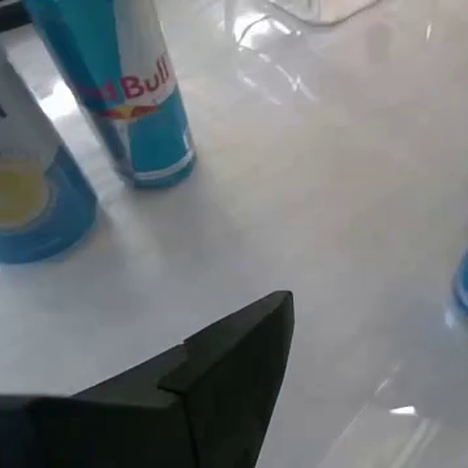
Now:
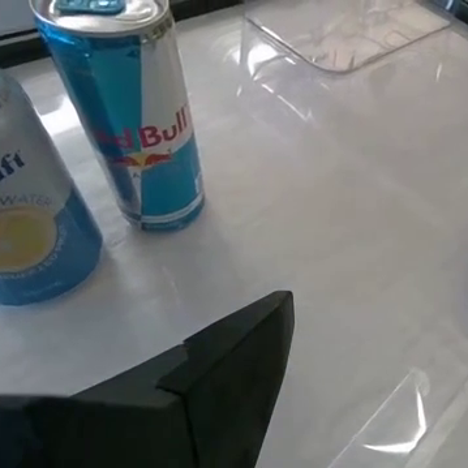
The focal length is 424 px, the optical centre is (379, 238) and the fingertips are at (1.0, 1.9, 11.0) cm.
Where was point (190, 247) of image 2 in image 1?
[183, 205]
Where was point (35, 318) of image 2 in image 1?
[34, 278]
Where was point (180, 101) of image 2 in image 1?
[159, 47]
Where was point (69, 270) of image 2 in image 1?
[65, 228]
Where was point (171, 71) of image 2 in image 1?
[146, 14]
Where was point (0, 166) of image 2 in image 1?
out of view
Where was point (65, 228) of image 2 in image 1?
[57, 185]
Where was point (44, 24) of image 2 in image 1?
out of view
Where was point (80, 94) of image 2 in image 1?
[56, 44]
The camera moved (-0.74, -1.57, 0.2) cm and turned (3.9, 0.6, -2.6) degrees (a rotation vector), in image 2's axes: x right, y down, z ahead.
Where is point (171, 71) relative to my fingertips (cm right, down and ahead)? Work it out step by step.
Match in image 1: (146, 14)
Lens distortion: small
Without the rotation = (146, 14) rotated by (-3.9, -0.6, 2.6) degrees = (158, 39)
Parallax in y = 39 - 71 = -32 px
Pixels from centre = 39 - 238 = -199 px
Depth = (focal length * move down - pixels from centre * move ahead) / parallax = (424 * (-1.57) - (-199) * 0.2) / (-32) = (-665.68 - (-39.8)) / (-32) = -625.88 / (-32) = 19.6 cm
Right of the camera = (x - centre x) * depth / focal length = (171 - 379) * 19.6 / 424 = -9.6 cm
Down from the camera = (y - centre y) * depth / focal length = (71 - 238) * 19.6 / 424 = -7.7 cm
Offset = (right, down, depth) - fingertips = (-9.6, -7.7, 19.6) - (1.0, 1.9, 11.0) = (-10.6, -9.6, 8.6) cm
Would closing now pinch that exact spot? no
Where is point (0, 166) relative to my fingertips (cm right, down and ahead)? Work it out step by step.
Match in image 1: out of view, so can't triangulate
Depth by eye ~ 16.7 cm
Right of the camera ~ -15.2 cm
Down from the camera ~ -2.9 cm
Offset = (right, down, depth) - fingertips = (-15.2, -2.9, 16.7) - (1.0, 1.9, 11.0) = (-16.2, -4.8, 5.7) cm
Would closing now pinch that exact spot? no
